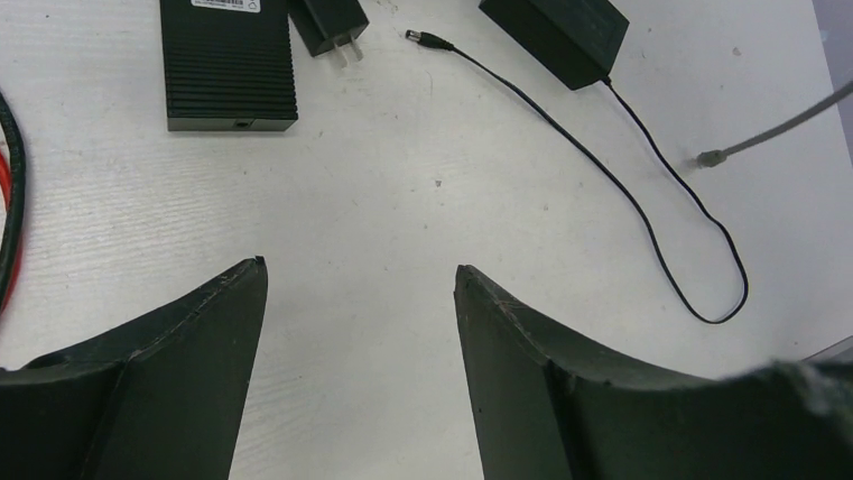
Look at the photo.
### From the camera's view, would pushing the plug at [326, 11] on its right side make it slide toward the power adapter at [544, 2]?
No

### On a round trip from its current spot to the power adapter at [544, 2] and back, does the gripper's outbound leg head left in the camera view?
No

